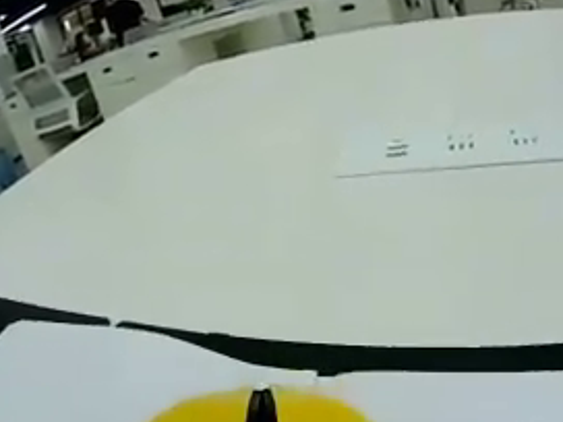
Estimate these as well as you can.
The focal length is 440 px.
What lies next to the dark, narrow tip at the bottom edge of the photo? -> A rounded yellow object lies next to the dark tip.
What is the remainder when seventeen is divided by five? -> The remainder is two.
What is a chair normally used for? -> A chair is normally used for sitting.
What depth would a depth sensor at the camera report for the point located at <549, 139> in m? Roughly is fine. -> 0.23 m
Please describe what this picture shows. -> The picture shows a broad, pale surface viewed at a tilt, with a rounded yellow object and a dark tip at the bottom edge and a cluttered indoor room in the background.
